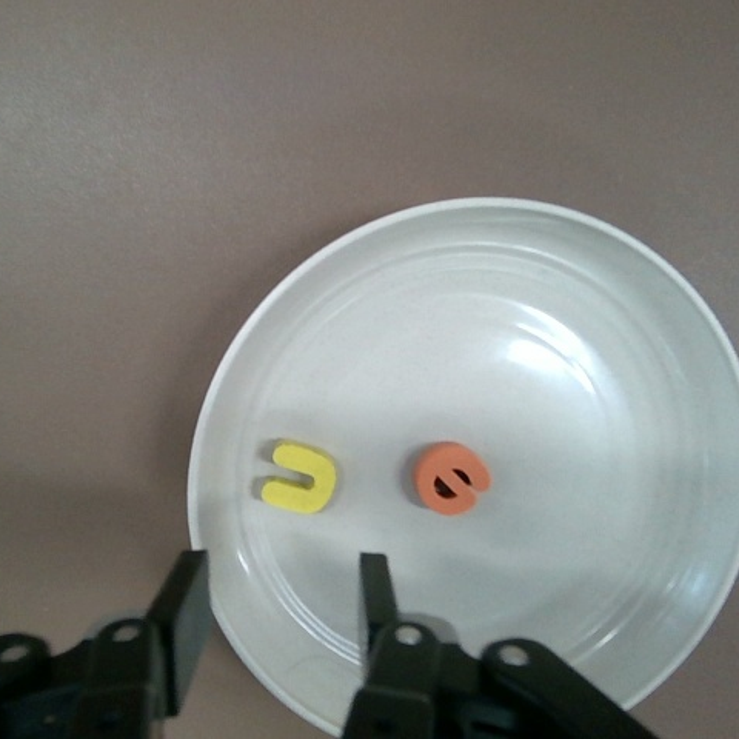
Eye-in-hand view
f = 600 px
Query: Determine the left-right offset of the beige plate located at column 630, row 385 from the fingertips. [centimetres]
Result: 12.3 cm right.
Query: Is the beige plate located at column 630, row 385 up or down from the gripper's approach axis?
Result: Up.
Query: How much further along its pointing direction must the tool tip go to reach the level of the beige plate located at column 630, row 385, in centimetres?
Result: 5.9 cm.
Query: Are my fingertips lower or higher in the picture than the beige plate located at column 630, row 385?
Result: Lower.
